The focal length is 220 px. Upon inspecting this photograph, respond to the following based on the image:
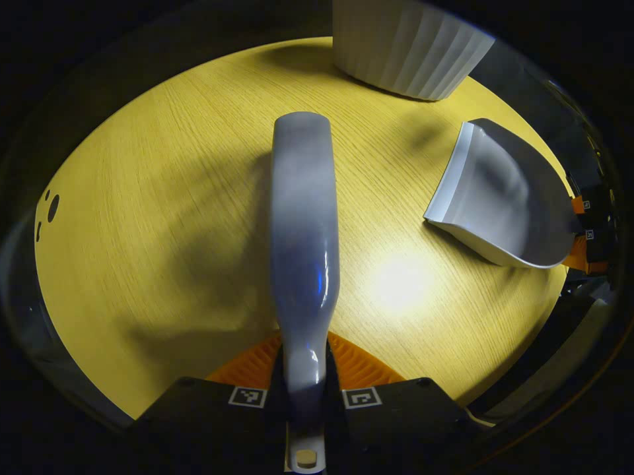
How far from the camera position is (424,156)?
177mm

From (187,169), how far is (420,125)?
0.798ft

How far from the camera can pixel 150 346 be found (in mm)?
121

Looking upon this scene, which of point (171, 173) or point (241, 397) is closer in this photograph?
point (241, 397)

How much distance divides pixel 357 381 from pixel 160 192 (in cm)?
20.9

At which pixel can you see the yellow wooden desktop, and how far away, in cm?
(148,218), 14.0 cm

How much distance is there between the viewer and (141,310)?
0.13 meters

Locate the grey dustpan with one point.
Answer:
[495, 198]

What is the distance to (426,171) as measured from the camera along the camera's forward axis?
0.17 m

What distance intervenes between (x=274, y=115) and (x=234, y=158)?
6.5 centimetres

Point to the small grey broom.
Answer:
(304, 223)

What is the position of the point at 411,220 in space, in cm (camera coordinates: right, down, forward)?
(7.9, -1.7, 16.3)

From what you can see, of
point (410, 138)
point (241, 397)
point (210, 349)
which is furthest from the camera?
point (410, 138)

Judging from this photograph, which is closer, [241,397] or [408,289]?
[241,397]

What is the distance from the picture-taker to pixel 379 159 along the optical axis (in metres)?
0.17

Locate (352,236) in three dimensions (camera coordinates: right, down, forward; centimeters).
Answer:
(2.7, -0.1, 15.5)

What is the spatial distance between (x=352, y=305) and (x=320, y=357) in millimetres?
68

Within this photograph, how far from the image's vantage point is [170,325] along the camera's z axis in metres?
0.13

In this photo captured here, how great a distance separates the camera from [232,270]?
0.14 meters

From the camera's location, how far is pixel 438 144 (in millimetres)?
182

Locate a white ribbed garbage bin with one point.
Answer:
[409, 46]
